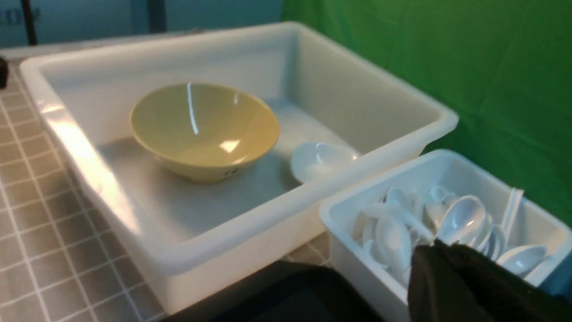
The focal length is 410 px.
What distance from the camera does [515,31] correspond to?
1.831 ft

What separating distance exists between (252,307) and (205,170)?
201mm

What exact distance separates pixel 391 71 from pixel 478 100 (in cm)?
16.7

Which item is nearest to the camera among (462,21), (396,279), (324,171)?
(396,279)

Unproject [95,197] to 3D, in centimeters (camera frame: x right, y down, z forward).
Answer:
(-19.1, 3.7, 41.3)

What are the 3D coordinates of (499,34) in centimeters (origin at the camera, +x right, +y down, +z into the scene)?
(30.2, -17.9, 57.6)

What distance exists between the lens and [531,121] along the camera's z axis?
0.572 m

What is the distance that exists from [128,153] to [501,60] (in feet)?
1.944

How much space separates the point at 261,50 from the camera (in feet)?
2.640

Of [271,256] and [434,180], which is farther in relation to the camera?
[434,180]

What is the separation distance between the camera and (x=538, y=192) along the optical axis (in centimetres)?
58.8

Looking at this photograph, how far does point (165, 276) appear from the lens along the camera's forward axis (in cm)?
35.0

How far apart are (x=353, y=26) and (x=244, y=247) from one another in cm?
51.7

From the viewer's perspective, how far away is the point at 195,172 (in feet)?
1.907

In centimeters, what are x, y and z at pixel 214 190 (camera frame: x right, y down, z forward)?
(-11.1, 4.7, 64.0)

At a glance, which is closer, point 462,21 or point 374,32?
point 462,21

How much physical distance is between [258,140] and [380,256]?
0.913ft

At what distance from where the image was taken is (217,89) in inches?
28.27

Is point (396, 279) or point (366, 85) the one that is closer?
point (396, 279)

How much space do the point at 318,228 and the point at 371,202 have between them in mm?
83

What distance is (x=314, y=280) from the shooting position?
52.1 cm

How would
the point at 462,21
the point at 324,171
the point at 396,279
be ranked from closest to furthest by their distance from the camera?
1. the point at 396,279
2. the point at 462,21
3. the point at 324,171

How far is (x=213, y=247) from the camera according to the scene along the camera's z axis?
367mm
